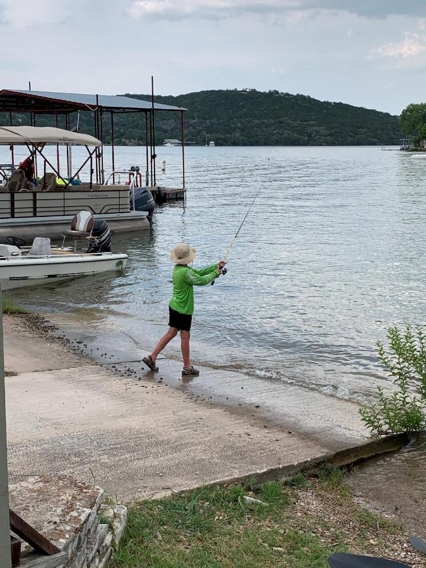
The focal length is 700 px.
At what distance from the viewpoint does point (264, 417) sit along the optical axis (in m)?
7.08

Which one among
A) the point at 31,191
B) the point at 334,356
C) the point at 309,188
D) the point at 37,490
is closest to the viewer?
the point at 37,490

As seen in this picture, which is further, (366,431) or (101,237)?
(101,237)

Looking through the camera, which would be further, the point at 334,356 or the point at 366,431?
the point at 334,356

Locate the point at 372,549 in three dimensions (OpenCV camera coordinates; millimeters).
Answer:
(997, 1657, 4371)

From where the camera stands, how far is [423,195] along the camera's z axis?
4891 cm

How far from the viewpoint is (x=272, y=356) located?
35.0 ft

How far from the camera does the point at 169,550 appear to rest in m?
4.00

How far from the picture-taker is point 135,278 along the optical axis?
704 inches

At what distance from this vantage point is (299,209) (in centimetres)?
3866

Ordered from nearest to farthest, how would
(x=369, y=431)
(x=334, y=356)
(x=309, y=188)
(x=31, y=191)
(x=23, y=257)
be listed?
(x=369, y=431), (x=334, y=356), (x=23, y=257), (x=31, y=191), (x=309, y=188)

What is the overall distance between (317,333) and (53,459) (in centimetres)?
765

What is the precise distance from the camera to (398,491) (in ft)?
18.0

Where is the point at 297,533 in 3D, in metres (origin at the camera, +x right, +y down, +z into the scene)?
(0.53, 1.57, 4.39)

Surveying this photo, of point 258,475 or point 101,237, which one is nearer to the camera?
point 258,475

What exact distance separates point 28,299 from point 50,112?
16.1m

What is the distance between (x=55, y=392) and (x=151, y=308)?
23.6 ft

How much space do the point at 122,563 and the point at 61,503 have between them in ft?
1.71

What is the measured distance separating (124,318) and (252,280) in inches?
222

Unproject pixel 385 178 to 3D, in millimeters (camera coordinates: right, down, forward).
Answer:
(17469, -10718, 71000)

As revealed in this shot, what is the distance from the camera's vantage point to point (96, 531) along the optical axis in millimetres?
3656

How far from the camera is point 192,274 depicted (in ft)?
27.5

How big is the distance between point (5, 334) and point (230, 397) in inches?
185
